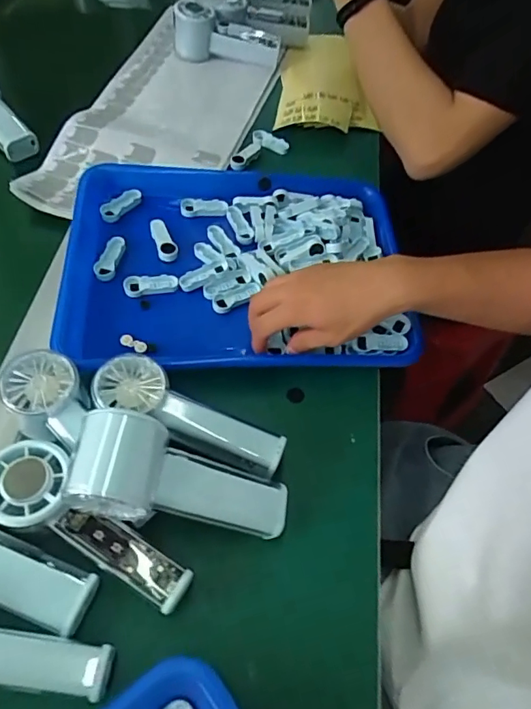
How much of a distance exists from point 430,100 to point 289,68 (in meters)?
0.33

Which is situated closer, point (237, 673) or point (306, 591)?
point (237, 673)

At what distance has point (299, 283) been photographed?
42.3 centimetres

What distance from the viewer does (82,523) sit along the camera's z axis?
0.34m

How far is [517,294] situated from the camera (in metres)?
0.41

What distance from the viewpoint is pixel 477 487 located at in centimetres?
37.8

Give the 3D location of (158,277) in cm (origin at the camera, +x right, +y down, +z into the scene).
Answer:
(-10.4, -7.5, 48.9)

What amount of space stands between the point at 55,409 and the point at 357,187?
40.2 centimetres

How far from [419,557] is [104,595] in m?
0.25

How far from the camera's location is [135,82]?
26.73 inches

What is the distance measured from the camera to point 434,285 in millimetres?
400

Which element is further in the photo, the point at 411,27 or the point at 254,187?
the point at 411,27

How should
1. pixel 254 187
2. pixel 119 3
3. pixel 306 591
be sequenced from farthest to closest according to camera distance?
pixel 119 3
pixel 254 187
pixel 306 591

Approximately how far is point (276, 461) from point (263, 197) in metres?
0.31

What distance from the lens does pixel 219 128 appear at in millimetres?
677

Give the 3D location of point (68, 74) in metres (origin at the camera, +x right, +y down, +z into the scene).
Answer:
(-0.429, -0.608, 1.087)

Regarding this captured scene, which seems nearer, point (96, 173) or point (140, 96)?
point (96, 173)

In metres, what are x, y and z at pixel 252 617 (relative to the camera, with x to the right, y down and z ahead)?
(-0.009, 0.194, 0.369)

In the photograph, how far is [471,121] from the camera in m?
0.50

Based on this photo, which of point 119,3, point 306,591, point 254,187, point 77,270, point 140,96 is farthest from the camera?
point 119,3

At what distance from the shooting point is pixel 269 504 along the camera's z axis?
37.2 centimetres

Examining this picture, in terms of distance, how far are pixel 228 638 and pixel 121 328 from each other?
0.27m

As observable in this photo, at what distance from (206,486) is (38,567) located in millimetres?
122
